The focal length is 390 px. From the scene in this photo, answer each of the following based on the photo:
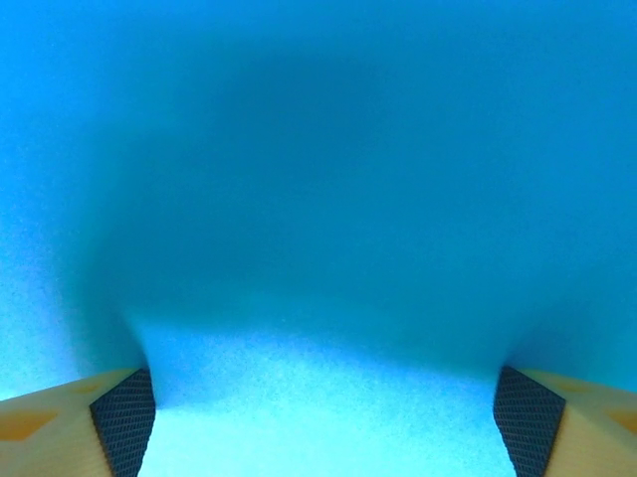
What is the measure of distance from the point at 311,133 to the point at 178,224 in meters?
0.032

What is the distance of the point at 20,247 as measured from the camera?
79mm

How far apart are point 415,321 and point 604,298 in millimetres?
40

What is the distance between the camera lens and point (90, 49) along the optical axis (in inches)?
2.59

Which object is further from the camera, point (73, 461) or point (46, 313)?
point (46, 313)

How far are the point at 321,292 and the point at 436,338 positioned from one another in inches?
1.08

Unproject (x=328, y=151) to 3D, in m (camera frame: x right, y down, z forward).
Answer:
(0.002, -0.017, 0.071)

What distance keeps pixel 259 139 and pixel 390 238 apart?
0.031 m

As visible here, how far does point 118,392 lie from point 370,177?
0.066 m

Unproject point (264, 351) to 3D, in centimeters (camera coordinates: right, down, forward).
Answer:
(-1.3, 2.4, 8.7)

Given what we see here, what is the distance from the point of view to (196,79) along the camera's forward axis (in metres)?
0.067

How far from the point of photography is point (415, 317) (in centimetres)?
8.4

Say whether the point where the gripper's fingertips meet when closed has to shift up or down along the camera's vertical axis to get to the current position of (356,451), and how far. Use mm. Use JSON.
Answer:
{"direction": "down", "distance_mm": 18}

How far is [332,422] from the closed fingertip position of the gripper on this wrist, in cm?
1.0

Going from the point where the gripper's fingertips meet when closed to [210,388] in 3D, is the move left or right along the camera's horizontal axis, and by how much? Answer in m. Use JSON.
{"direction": "left", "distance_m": 0.027}

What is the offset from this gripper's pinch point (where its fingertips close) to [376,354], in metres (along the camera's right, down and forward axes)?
(0.011, -0.010, -0.006)

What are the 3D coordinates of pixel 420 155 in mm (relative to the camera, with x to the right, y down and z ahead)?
(18, -16, 71)

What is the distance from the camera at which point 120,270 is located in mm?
81

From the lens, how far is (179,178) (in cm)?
7.4

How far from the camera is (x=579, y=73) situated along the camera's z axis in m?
0.066

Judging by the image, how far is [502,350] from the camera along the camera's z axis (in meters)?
0.086

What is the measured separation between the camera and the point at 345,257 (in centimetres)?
7.9

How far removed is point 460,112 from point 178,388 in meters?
0.085

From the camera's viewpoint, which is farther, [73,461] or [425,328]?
[425,328]
